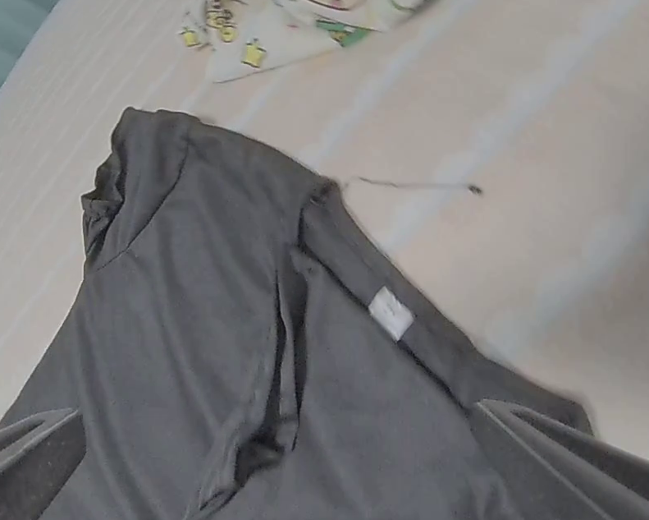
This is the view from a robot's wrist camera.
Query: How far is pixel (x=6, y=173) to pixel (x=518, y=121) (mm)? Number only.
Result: 820
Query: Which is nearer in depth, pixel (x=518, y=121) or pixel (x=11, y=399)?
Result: pixel (x=518, y=121)
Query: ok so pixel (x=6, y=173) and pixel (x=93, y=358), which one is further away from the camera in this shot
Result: pixel (x=6, y=173)
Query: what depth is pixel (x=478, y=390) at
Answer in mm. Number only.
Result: 180
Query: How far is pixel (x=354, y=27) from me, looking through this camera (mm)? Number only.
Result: 259
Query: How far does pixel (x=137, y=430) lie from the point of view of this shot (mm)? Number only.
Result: 277
